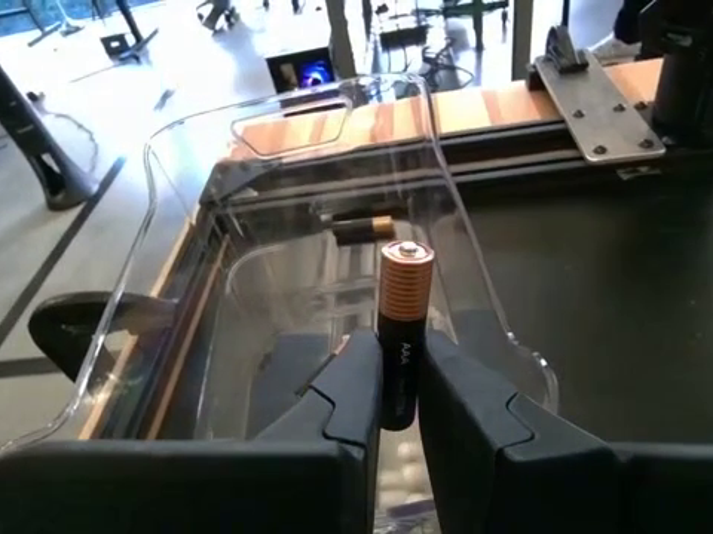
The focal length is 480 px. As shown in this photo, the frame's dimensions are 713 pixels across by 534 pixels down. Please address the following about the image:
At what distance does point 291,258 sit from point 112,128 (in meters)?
3.131

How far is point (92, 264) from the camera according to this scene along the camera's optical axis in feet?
6.390

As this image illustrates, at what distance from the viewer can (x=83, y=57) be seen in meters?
4.073

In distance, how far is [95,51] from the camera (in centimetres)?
412.1

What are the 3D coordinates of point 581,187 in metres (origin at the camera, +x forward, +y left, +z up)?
(0.356, -0.167, 0.059)

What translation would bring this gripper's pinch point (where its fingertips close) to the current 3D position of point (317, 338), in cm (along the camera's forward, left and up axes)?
(19.1, 3.4, -2.5)

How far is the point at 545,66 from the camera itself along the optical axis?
47.3cm

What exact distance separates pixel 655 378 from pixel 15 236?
2.686m

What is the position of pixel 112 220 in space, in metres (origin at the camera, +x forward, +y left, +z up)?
(2.185, 1.116, 0.214)

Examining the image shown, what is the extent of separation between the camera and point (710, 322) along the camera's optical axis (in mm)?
252

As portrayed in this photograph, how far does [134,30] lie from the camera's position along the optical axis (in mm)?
4023

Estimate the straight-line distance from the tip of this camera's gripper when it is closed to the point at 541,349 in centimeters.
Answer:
17.8

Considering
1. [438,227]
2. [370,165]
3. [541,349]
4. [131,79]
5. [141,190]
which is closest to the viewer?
[541,349]

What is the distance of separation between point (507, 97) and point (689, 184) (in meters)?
0.208

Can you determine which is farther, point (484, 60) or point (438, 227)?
point (484, 60)

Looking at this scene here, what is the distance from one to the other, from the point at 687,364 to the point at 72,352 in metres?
0.373

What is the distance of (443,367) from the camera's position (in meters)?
0.084

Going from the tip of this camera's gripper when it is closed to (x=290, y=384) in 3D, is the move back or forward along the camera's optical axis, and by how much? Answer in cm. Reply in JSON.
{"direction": "forward", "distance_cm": 16.5}

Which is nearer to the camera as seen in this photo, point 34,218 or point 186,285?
point 186,285

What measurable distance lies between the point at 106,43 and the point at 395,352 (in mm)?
4833

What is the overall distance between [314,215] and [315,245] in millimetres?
35

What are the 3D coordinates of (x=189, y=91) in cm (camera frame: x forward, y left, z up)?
(316.0, 110.2, 116.0)

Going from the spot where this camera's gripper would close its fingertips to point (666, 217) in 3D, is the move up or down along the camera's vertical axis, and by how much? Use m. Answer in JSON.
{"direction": "up", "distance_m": 0.053}

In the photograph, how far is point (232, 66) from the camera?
131.99 inches

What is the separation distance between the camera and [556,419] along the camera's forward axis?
66mm

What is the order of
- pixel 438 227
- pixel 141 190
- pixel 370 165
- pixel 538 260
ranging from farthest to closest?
pixel 141 190 > pixel 370 165 > pixel 438 227 > pixel 538 260

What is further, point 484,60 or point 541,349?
point 484,60
